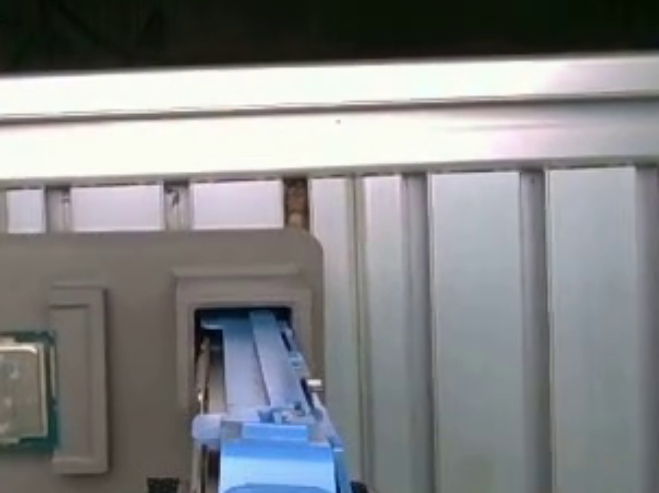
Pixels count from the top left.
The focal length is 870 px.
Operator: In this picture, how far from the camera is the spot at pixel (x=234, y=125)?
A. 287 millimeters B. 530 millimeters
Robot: A.
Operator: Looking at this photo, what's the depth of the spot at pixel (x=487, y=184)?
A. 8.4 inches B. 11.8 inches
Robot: B.
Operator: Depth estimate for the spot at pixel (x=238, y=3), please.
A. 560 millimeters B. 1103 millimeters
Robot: B.
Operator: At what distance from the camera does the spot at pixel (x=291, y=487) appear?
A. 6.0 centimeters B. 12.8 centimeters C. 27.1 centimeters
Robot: B.
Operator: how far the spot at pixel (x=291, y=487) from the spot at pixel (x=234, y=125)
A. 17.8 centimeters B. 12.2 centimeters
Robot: A.
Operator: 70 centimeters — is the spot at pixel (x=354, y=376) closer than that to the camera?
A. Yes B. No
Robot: A.
